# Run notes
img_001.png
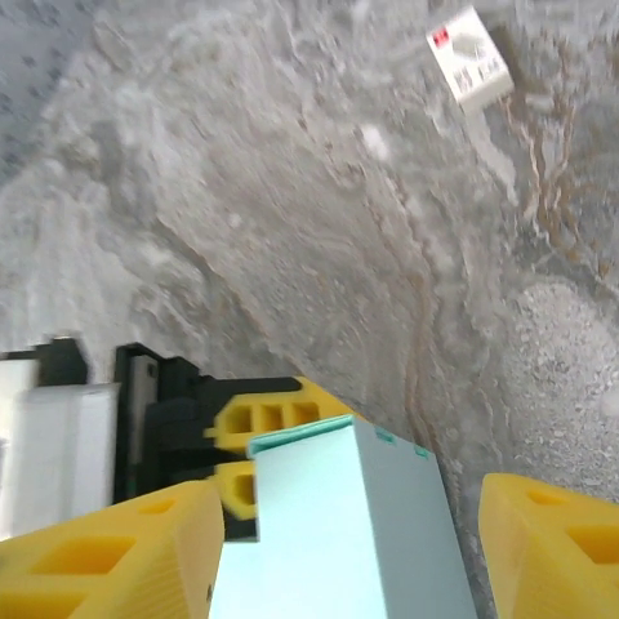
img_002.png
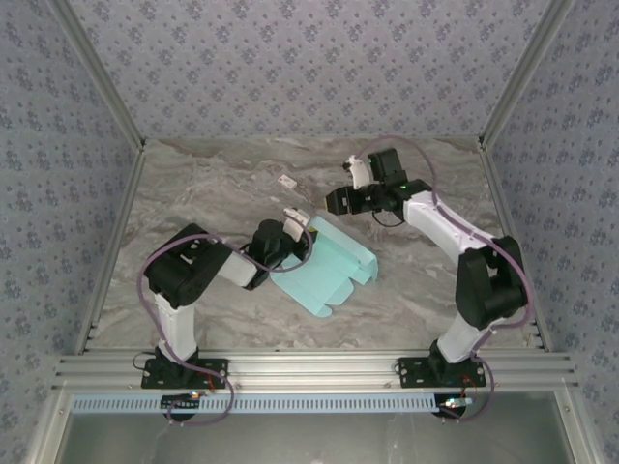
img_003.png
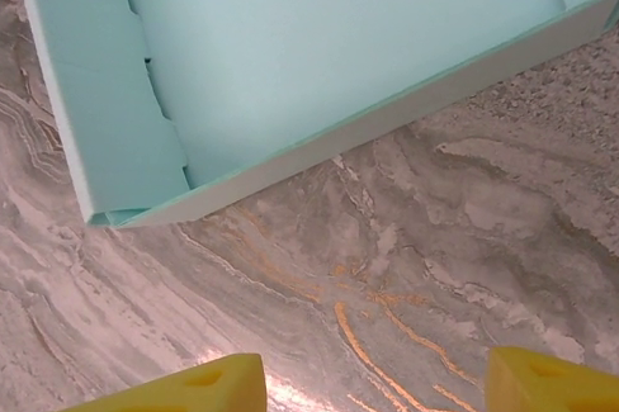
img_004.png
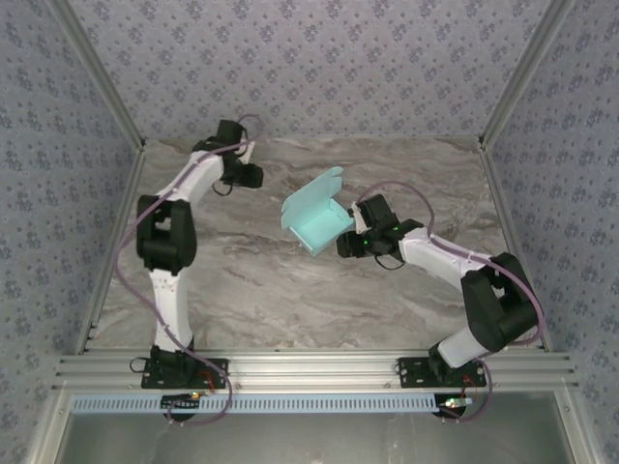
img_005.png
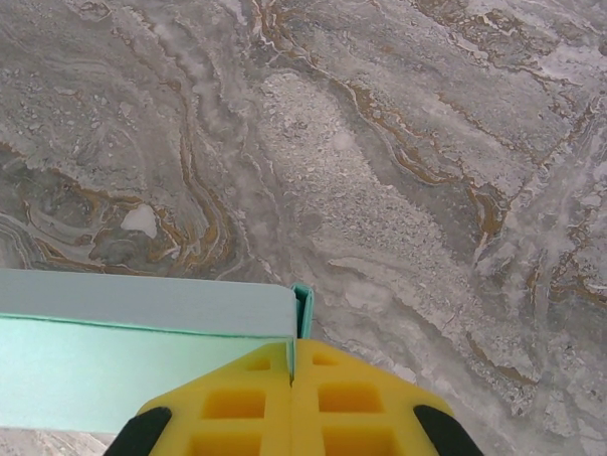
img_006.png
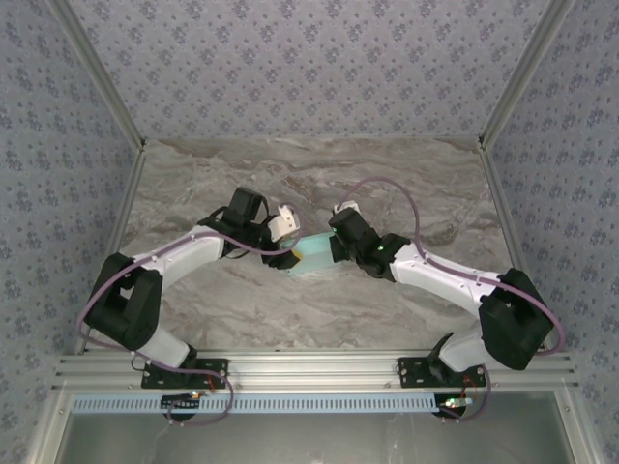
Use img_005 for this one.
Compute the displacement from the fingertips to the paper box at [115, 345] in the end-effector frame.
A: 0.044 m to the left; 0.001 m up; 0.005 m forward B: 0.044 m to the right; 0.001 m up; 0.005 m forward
A: 0.044 m to the left; 0.001 m up; 0.005 m forward
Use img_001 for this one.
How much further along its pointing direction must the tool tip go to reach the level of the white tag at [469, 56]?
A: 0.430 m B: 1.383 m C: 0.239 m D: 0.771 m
C: 0.239 m
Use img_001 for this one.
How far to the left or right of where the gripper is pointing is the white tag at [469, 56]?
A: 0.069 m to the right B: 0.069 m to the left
A: 0.069 m to the right
